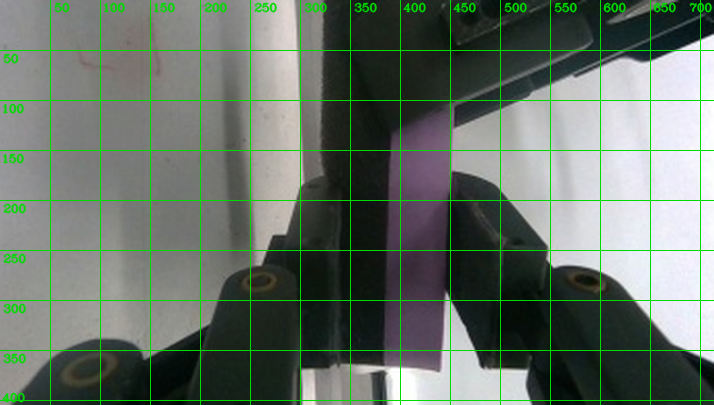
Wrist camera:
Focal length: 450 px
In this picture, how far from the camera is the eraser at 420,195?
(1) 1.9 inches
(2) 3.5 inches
2
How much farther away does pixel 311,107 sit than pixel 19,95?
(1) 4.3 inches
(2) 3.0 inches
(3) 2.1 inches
1
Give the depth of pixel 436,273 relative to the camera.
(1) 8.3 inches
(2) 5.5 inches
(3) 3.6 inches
3
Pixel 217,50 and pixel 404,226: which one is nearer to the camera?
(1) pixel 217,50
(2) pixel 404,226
2
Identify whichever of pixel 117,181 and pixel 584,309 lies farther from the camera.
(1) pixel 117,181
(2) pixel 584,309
1
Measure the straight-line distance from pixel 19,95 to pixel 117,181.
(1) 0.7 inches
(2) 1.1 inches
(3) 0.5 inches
2
